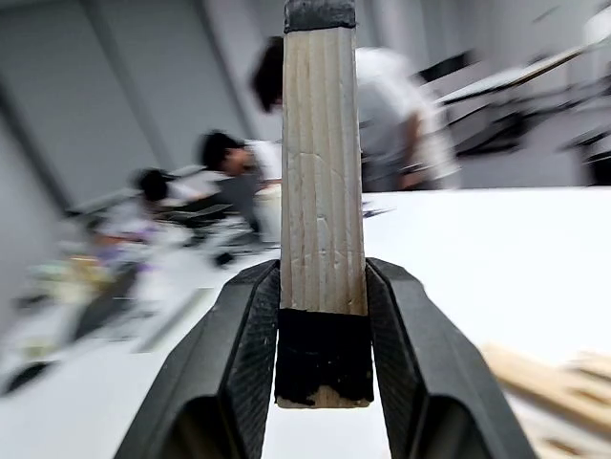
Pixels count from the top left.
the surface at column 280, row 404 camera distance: 89 mm
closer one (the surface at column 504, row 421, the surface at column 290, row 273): the surface at column 504, row 421
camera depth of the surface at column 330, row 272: 93 mm
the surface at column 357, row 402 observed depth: 88 mm
